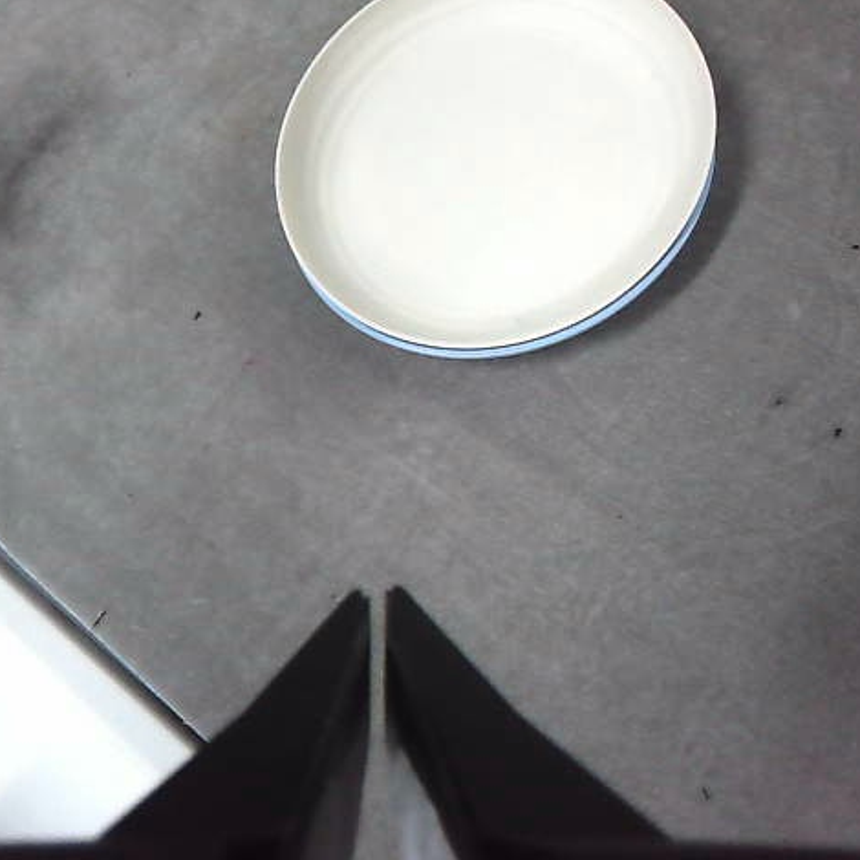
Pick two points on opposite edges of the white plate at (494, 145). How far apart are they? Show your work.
True size ≈ 19.8 cm
Edge pixels: (277, 169), (710, 169)
Size in the image = 710 - 277 = 433 px
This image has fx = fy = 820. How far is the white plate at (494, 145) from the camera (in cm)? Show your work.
Distance = focal length * true size / size in the image = 820 * 19.8 / 433 = 37.5 cm
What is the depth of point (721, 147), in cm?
38.3
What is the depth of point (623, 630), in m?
0.33
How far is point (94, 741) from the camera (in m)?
0.36
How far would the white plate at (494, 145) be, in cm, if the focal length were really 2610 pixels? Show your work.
Distance = focal length * true size / size in the image = 2610 * 19.8 / 433 = 119.3 cm
